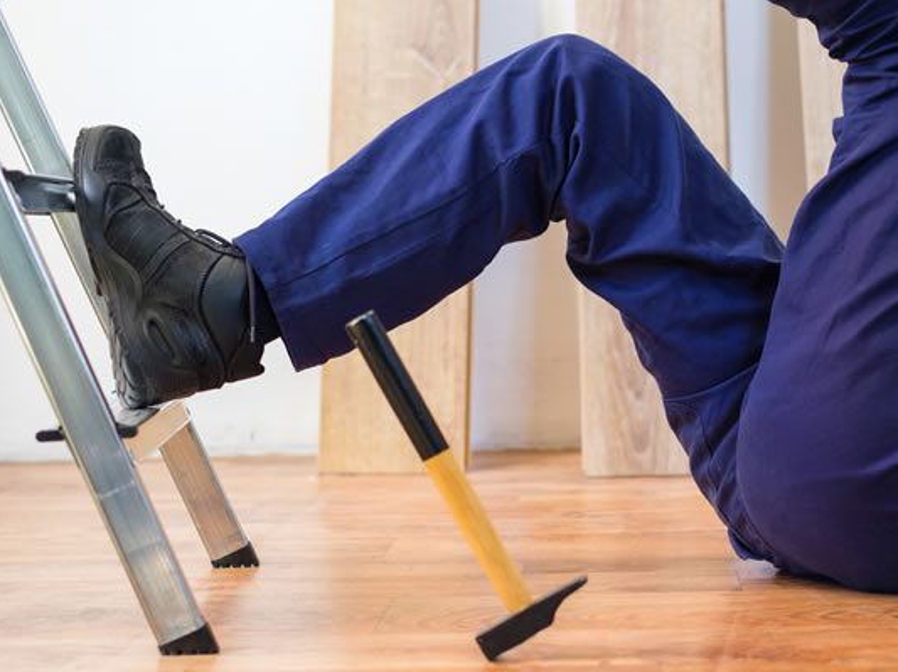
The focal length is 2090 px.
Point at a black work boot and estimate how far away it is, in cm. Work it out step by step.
Position in the image: (160, 282)
Endpoints: (90, 130), (211, 386)
Apparent size = sqrt((211 - 90)^2 + (386 - 130)^2) = 283 px
Physical size ≈ 27.8 cm
Distance = focal length * physical size / apparent size = 2090 * 27.8 / 283 = 205.3 cm
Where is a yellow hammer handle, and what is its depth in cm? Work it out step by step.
Position in the image: (479, 531)
Endpoints: (435, 455), (523, 608)
Apparent size = sqrt((523 - 435)^2 + (608 - 455)^2) = 177 px
Physical size ≈ 15.9 cm
Distance = focal length * physical size / apparent size = 2090 * 15.9 / 177 = 187.7 cm
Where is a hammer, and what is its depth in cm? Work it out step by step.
Position in the image: (459, 494)
Endpoints: (361, 319), (533, 635)
Apparent size = sqrt((533 - 361)^2 + (635 - 319)^2) = 360 px
Physical size ≈ 32.4 cm
Distance = focal length * physical size / apparent size = 2090 * 32.4 / 360 = 188.1 cm
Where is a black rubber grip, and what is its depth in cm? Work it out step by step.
Position in the image: (396, 384)
Endpoints: (359, 317), (435, 455)
Apparent size = sqrt((435 - 359)^2 + (455 - 317)^2) = 158 px
Physical size ≈ 14.0 cm
Distance = focal length * physical size / apparent size = 2090 * 14.0 / 158 = 185.2 cm
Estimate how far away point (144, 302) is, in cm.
203.7
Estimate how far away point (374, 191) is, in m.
2.061
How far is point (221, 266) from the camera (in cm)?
202.9
